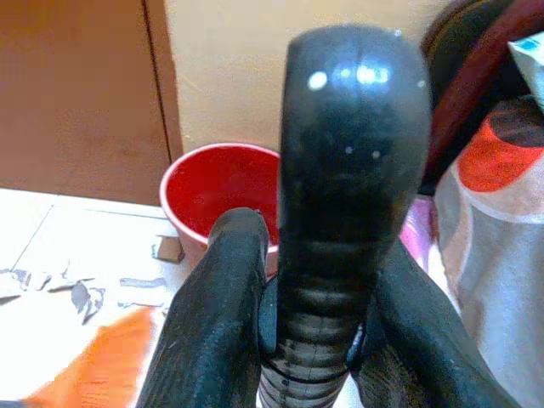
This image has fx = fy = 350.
Operator: Need depth of pixel <521, 92> from the camera. Round it.
Robot: roughly 43 centimeters
Operator: Could you figure out which of pixel <496, 44> and pixel <59, 264> is farther away?
Robot: pixel <59, 264>
Operator: Please compare pixel <29, 312> and pixel <212, 274> and say which is nearer to the camera.
Robot: pixel <212, 274>
Operator: If I'm looking through this camera, how far away is pixel <472, 73>? Round it.
Robot: roughly 46 centimeters
Operator: Guess how far pixel <141, 280> is from the lens. Round it.
Robot: roughly 81 centimeters
Operator: Roughly how far is pixel <472, 73> from pixel <141, 280> in the actual scene? Round it.
Robot: roughly 76 centimeters
